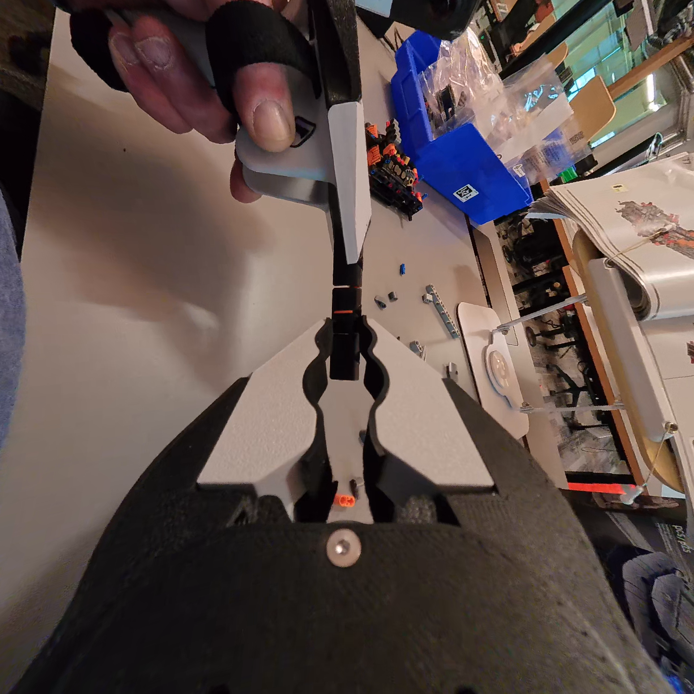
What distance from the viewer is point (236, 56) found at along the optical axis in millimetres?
112

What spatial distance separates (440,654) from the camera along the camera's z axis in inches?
1.54

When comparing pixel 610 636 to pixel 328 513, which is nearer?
pixel 610 636

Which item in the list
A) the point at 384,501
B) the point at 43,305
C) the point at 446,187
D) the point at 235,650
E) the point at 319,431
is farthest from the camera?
the point at 446,187

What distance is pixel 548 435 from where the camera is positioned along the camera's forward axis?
0.58 m

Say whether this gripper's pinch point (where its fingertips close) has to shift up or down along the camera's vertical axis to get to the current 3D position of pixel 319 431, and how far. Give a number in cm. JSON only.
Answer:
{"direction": "down", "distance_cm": 3.7}

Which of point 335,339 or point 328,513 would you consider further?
point 328,513

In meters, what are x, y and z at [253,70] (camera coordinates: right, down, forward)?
(-0.036, -0.108, 0.114)

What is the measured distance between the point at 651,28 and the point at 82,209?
8.712ft

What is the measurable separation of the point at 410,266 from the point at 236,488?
37.3 cm

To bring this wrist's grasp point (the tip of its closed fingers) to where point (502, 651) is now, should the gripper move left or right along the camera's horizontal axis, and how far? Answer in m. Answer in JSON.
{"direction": "right", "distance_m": 0.021}

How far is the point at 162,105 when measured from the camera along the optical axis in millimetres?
142

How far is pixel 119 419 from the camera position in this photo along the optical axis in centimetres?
14.9

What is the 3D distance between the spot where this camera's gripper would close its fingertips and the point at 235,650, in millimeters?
127

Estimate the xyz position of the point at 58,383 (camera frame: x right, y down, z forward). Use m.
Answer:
(-0.137, 0.017, 0.138)

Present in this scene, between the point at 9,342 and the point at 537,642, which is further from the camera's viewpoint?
the point at 9,342

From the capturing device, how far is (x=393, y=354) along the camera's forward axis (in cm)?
10.5

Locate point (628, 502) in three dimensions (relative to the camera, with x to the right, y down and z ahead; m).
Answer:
(0.302, 0.168, 0.313)

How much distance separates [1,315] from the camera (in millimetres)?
121

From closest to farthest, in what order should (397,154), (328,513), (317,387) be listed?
(317,387) < (328,513) < (397,154)

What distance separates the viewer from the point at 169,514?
0.188 feet

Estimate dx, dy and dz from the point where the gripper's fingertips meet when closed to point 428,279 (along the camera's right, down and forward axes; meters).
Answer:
(0.117, -0.081, 0.264)

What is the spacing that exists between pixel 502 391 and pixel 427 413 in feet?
1.46

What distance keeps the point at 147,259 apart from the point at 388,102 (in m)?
0.50

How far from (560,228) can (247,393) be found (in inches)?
76.51

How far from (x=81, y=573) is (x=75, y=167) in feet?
0.68

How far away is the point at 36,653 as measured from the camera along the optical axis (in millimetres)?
114
